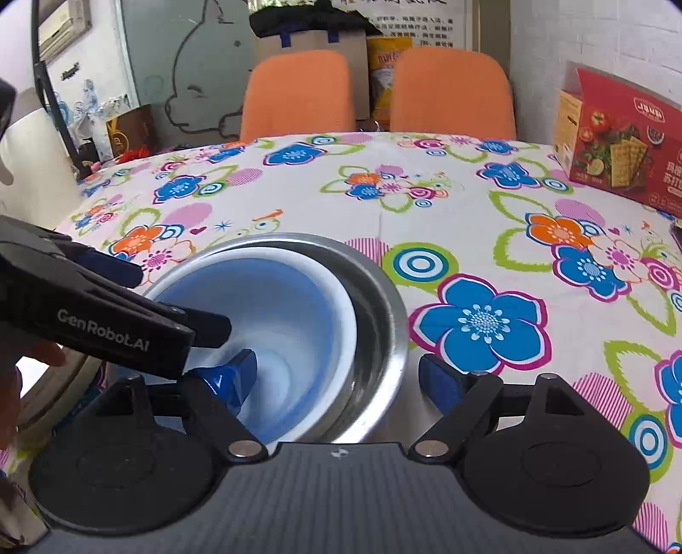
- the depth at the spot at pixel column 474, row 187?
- 32 cm
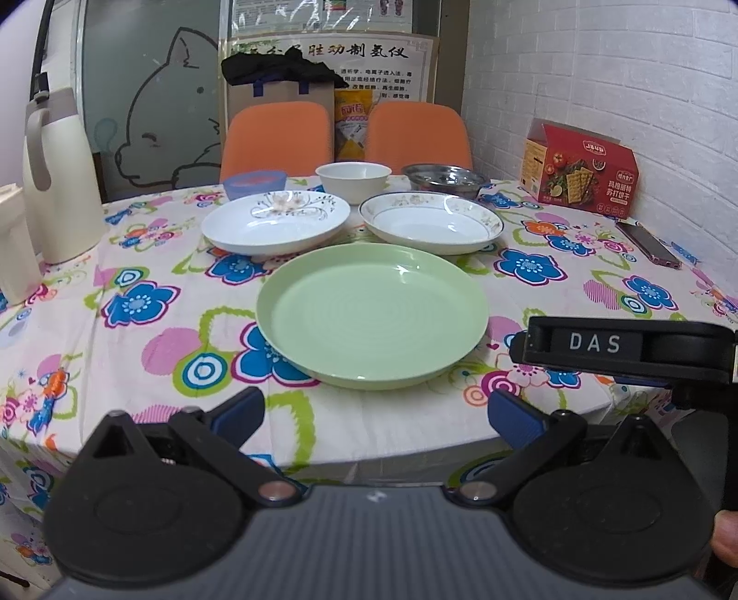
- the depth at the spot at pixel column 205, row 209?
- 49 cm
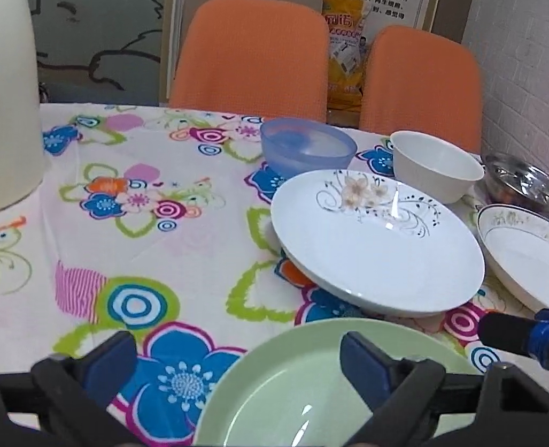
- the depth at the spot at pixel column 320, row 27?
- 88 cm
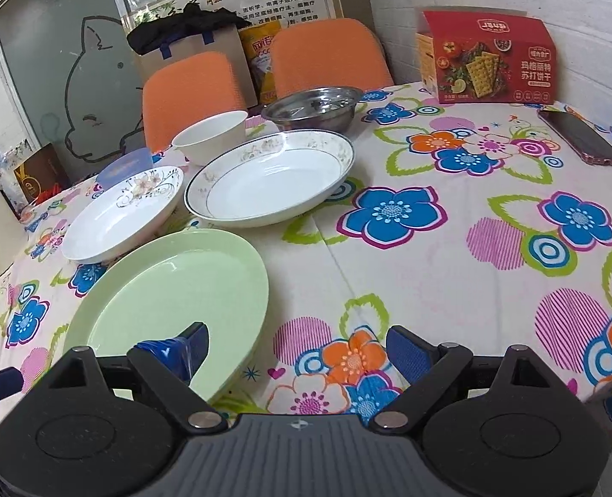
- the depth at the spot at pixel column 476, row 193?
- 26 cm
